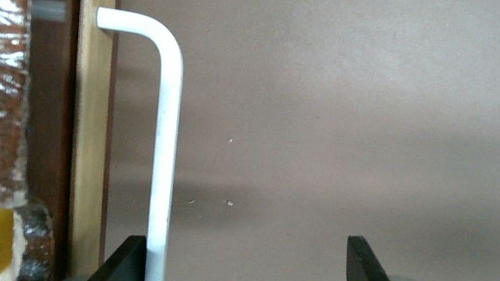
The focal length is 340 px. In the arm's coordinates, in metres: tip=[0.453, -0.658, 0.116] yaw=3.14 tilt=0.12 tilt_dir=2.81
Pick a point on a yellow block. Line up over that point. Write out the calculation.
Yellow block: pixel (1, 218)
Where the gripper would land: (241, 181)
Gap right in the picture ~ -0.085 m
Gap up in the picture ~ 0.039 m, ignoring height (the point only appears below the landing spot because of the viewpoint)
Picture right, in the arm's axes = (cos(yaw), sin(yaw)) = (cos(3.14), sin(3.14)) = (-1.000, 0.002)
Picture up, in the arm's axes = (-sin(yaw), cos(yaw)) = (-0.002, -1.000)
Move = gap right * picture right + gap up * picture up = -0.085 * (-1.000, 0.002) + 0.039 * (-0.002, -1.000) = (0.085, -0.039) m
Goal = tip + move = (0.453, -0.658) + (0.085, -0.039) = (0.538, -0.697) m
Length of the move = sqrt(0.085**2 + (-0.039)**2) = 0.094 m
Lined up to begin with (within 0.02 m)? 0.094 >= 0.02, so no
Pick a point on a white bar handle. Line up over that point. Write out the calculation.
White bar handle: pixel (113, 19)
Where the gripper would land: (241, 181)
Gap right in the picture ~ -0.047 m
Gap up in the picture ~ 0.107 m
Picture right, in the arm's axes = (cos(yaw), sin(yaw)) = (cos(3.14), sin(3.14)) = (-1.000, 0.002)
Picture up, in the arm's axes = (-sin(yaw), cos(yaw)) = (-0.002, -1.000)
Move = gap right * picture right + gap up * picture up = -0.047 * (-1.000, 0.002) + 0.107 * (-0.002, -1.000) = (0.047, -0.107) m
Goal = tip + move = (0.453, -0.658) + (0.047, -0.107) = (0.500, -0.765) m
Length of the move = sqrt(0.047**2 + (-0.107)**2) = 0.117 m
Lined up to begin with (within 0.02 m)? 0.117 >= 0.02, so no
